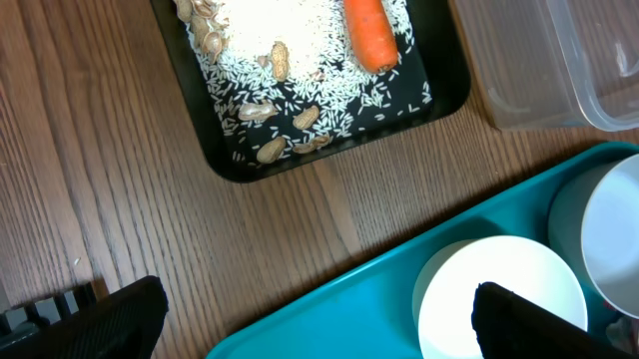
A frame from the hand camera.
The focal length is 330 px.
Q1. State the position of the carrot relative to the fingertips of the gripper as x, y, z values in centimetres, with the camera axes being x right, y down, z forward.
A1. 3.5, -13.4, 13.0

